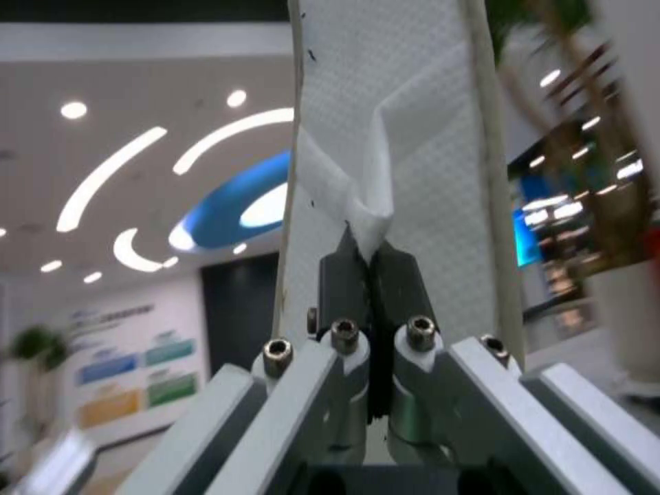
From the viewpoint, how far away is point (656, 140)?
110.0 cm

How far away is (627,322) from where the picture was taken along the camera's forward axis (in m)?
1.39

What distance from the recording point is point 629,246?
147.4 cm

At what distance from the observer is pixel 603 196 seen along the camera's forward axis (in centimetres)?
156.0

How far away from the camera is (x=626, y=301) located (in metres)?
1.38
